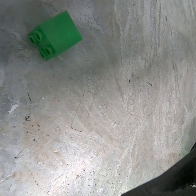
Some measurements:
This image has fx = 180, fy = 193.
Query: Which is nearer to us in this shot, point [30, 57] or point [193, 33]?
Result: Point [30, 57]
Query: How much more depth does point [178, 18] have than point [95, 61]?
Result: 15.2 cm
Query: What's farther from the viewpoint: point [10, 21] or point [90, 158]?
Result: Point [90, 158]
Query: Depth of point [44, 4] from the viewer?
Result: 25.0 cm
